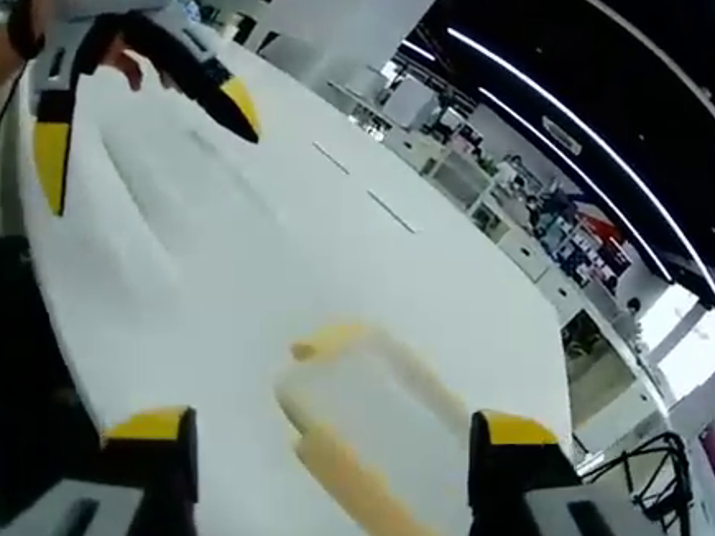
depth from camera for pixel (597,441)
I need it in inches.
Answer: approx. 80.4 inches
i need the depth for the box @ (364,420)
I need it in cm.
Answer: approx. 23.7 centimetres
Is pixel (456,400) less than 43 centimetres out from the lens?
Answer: yes
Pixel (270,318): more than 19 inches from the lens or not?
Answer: no
